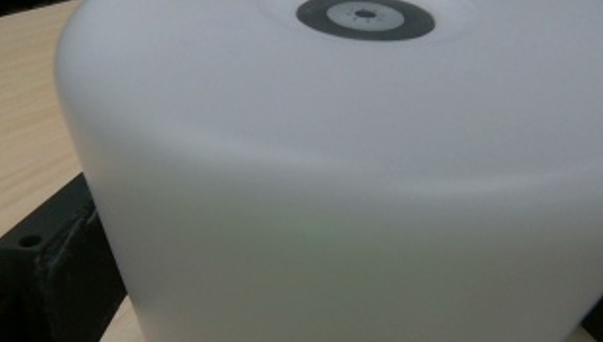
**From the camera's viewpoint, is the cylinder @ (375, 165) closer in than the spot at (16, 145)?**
yes

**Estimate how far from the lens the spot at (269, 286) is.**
From the viewpoint of this photo, the spot at (269, 286) is 36 mm away.

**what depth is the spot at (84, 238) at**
The estimated depth of the spot at (84, 238) from the camera is 67 mm.

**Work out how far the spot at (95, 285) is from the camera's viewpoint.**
Relative to the camera, the spot at (95, 285) sits at a depth of 72 mm.

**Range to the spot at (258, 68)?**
Looking through the camera, the spot at (258, 68) is about 40 mm away.

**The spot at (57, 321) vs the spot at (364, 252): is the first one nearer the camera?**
no

